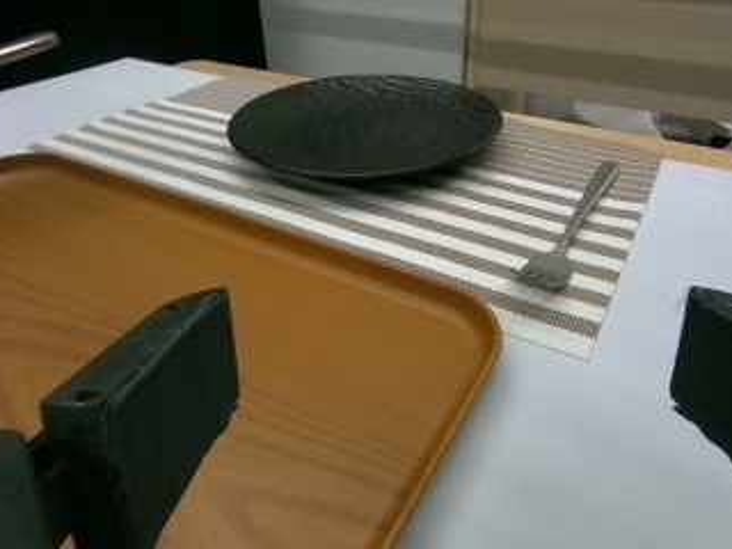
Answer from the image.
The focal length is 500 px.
Estimate the true distance between the point at [664, 184] and the point at [582, 42].
=> About 113.2 cm.
Give me the range from the camera to the point at [472, 401].
=> About 17.7 cm.
How far does the point at [582, 42] lie from the point of view of this shot?
=> About 124.8 cm.
